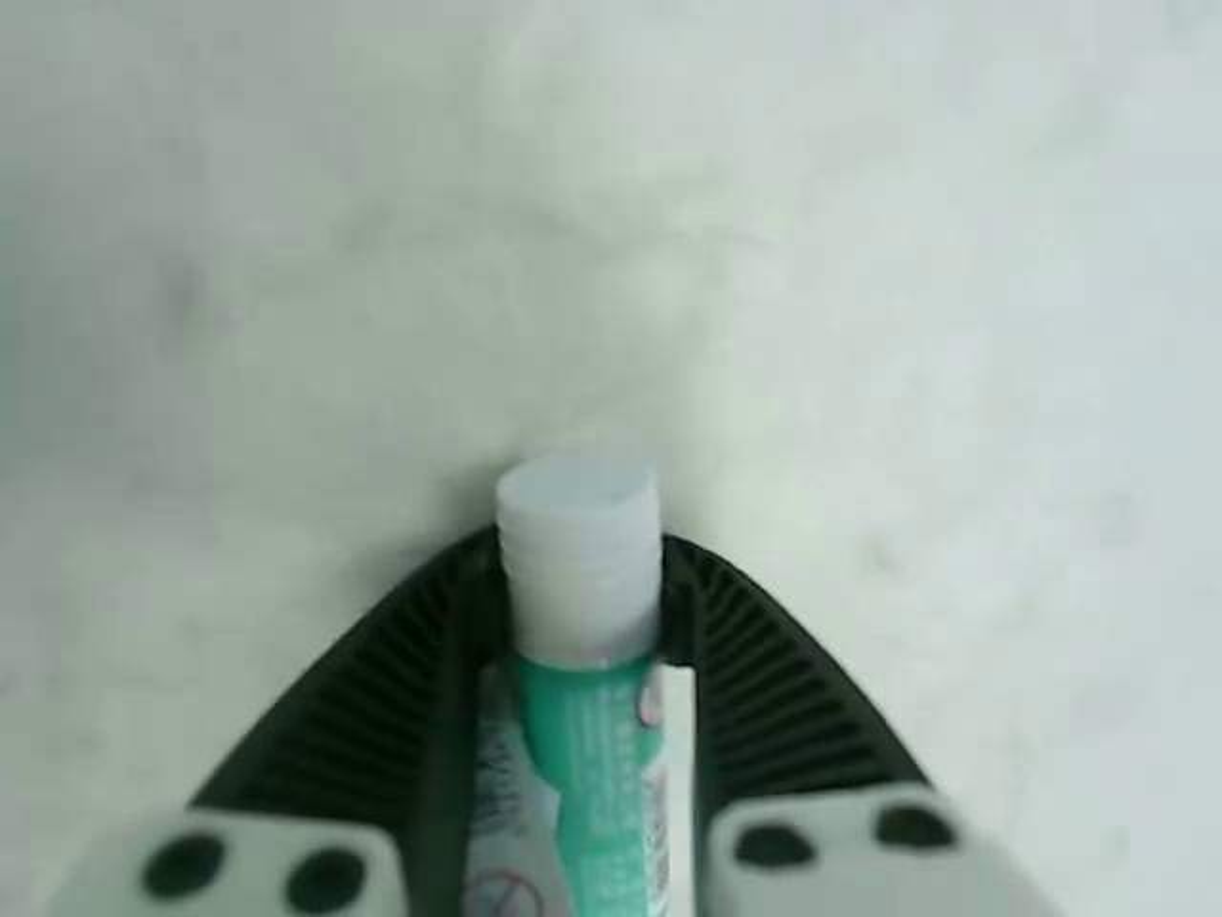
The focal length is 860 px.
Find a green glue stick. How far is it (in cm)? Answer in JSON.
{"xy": [579, 516], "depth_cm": 11.3}
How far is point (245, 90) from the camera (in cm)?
11.2
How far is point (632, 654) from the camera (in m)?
0.12
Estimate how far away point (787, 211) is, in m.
0.12
